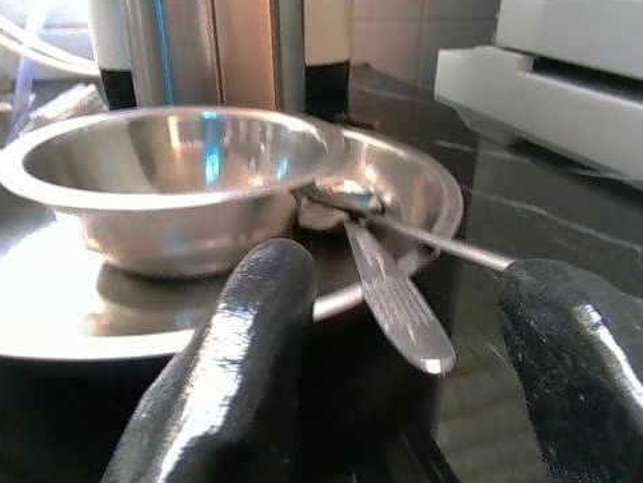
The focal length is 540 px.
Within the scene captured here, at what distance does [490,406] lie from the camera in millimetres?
149

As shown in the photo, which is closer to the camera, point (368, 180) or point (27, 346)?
point (27, 346)

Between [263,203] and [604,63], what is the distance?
1.015ft

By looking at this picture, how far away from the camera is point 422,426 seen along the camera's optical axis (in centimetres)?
14.3

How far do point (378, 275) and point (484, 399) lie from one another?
0.158 feet

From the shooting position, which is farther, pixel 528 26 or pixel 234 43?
pixel 528 26

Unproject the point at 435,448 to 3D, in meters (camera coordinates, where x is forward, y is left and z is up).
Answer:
(0.135, -0.030, -0.054)

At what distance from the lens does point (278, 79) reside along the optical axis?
0.361 meters

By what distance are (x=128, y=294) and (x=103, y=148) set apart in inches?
2.97

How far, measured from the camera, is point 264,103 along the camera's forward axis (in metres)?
0.364

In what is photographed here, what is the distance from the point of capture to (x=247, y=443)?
0.189 feet

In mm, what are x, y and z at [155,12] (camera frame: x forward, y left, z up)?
(326, 99, 137)

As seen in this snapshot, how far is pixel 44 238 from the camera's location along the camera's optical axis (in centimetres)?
21.6

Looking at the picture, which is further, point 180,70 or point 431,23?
point 431,23

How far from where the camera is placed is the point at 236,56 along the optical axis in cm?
34.5

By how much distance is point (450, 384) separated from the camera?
0.157 m

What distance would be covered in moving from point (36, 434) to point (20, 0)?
1.547ft

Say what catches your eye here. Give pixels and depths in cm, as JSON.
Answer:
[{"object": "smaller steel bowl", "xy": [170, 179], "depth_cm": 23.7}]
